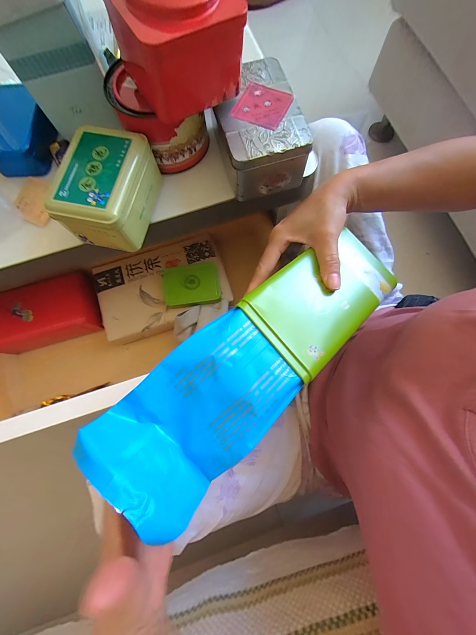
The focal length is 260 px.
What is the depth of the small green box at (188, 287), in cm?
45.9
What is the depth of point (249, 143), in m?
0.27
